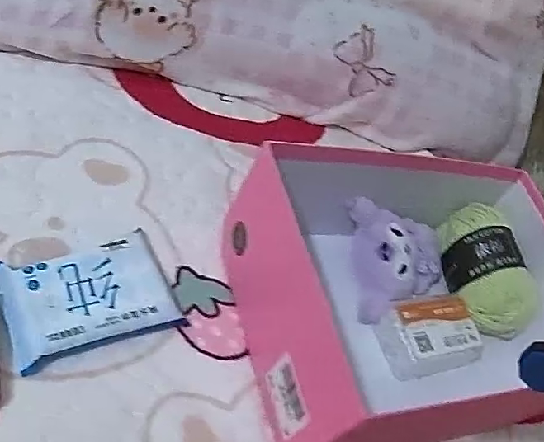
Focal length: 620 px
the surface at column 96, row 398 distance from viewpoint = 14.9 inches
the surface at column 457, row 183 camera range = 21.1 inches
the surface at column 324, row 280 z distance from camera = 20.3 inches
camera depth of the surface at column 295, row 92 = 24.2 inches
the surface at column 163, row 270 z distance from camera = 18.1 inches
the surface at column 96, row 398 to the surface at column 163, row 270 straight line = 4.6 inches
